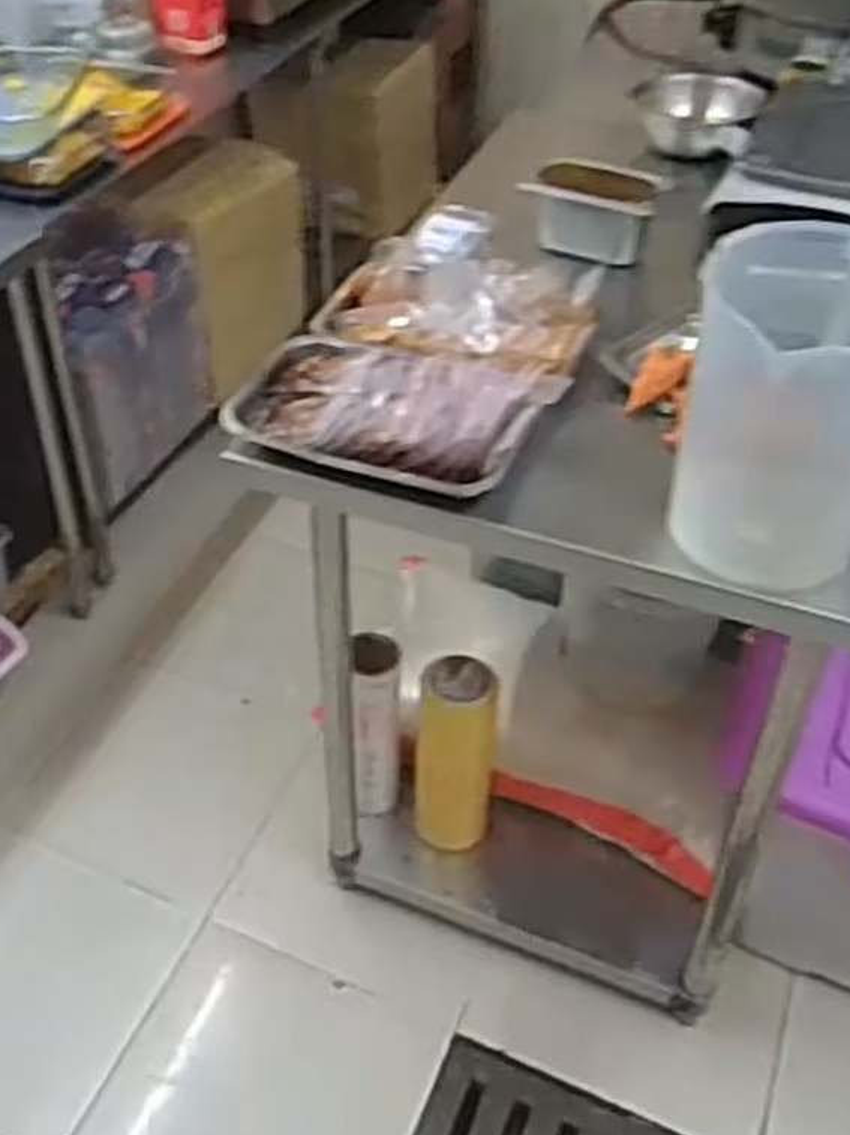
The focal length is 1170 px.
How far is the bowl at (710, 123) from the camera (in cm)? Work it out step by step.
Opposite edges: (635, 93), (770, 93)
Physical size ≈ 19.8 cm
Size in pixels = 770 − 635 = 135 px
Depth = focal length × physical size / size in pixels = 1170 × 19.8 / 135 = 171.6 cm
